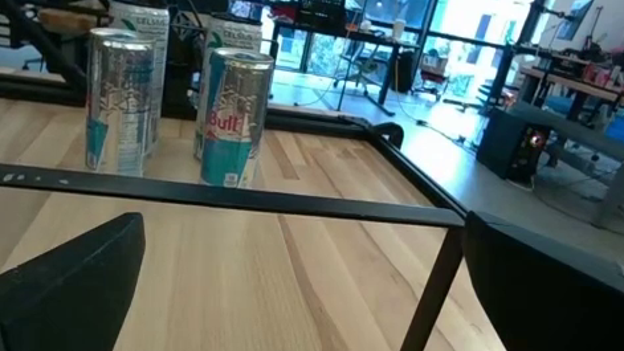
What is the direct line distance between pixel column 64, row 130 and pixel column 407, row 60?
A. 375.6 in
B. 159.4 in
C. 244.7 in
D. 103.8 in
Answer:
B
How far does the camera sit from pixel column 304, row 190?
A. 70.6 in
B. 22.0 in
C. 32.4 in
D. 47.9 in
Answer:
B
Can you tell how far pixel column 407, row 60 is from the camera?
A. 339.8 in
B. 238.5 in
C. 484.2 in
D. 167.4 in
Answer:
D
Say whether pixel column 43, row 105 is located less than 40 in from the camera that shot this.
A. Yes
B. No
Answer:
A
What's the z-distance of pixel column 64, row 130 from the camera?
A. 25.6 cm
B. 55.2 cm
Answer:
B
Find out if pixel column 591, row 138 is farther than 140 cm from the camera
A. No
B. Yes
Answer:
B
